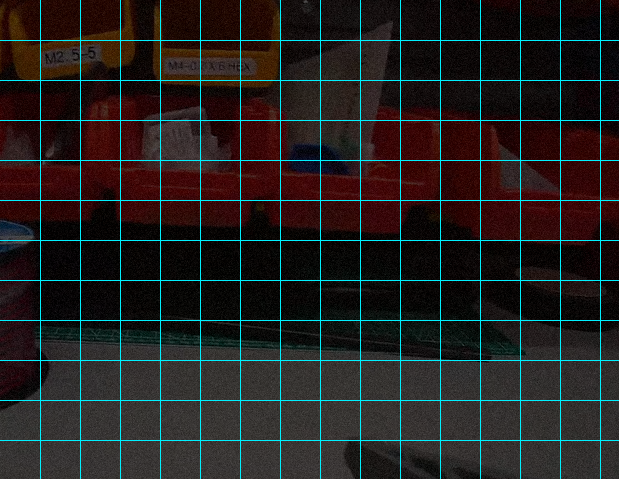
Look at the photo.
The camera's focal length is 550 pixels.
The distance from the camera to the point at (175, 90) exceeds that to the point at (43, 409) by 168 mm.
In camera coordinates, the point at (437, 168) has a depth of 349 mm.
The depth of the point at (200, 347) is 359 mm.
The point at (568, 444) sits 303 mm from the camera.
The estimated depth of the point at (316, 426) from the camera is 288 mm.
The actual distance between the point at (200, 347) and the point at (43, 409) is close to 121 mm.
